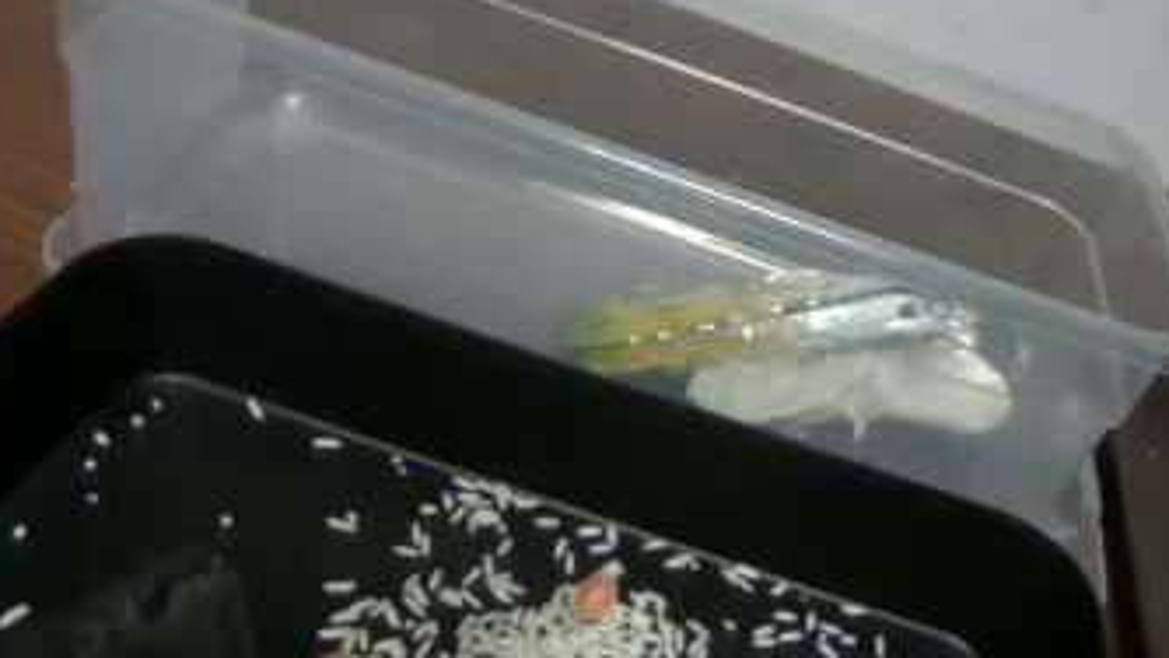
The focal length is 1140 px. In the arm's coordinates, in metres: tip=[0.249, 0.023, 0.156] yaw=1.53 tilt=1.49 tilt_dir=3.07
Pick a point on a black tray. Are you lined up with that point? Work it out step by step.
Black tray: pixel (169, 320)
Spot straight below the gripper: below the picture
Offset right in the picture ≈ -0.109 m
Offset up in the picture ≈ 0.169 m
Picture right, in the arm's axes = (cos(yaw), sin(yaw)) = (cos(1.53), sin(1.53)) = (0.041, 0.999)
Picture up, in the arm's axes = (-sin(yaw), cos(yaw)) = (-0.999, 0.041)
Move = offset right * picture right + offset up * picture up = -0.109 * (0.041, 0.999) + 0.169 * (-0.999, 0.041) = (-0.173, -0.102) m
New position = tip + move = (0.249, 0.023) + (-0.173, -0.102) = (0.076, -0.079) m
Distance to move = sqrt((-0.173)^2 + (-0.102)^2) = 0.201 m
Lined up (within 0.02 m)? 0.201 >= 0.02, so no
